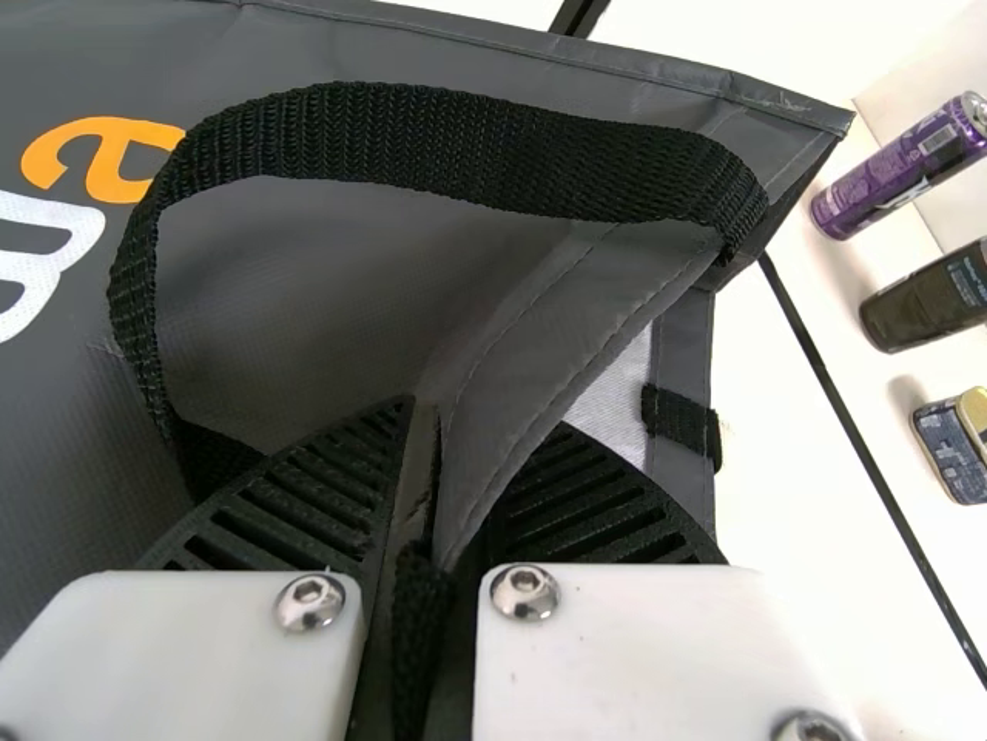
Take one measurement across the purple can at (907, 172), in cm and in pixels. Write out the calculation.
Physical size ≈ 5.4 cm
Endpoints: (889, 144), (921, 193)
Size in pixels = √((921 − 889)² + (193 − 144)²) = 59 px
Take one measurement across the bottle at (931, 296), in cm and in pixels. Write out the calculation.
Physical size ≈ 6.3 cm
Endpoints: (918, 270), (950, 334)
Size in pixels = √((950 − 918)² + (334 − 270)²) = 72 px
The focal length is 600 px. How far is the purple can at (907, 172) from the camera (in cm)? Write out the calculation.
Depth = focal length × physical size ÷ size in pixels = 600 × 5.4 ÷ 59 = 54.9 cm
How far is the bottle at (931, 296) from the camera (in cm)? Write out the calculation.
Depth = focal length × physical size ÷ size in pixels = 600 × 6.3 ÷ 72 = 52.5 cm
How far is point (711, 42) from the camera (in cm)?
53.1
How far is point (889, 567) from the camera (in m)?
0.489
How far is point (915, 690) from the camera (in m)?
0.454
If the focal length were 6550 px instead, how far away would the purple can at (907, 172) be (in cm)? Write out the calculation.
Depth = focal length × physical size ÷ size in pixels = 6550 × 5.4 ÷ 59 = 599.5 cm
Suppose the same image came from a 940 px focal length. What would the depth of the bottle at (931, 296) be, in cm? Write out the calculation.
Depth = focal length × physical size ÷ size in pixels = 940 × 6.3 ÷ 72 = 82.2 cm
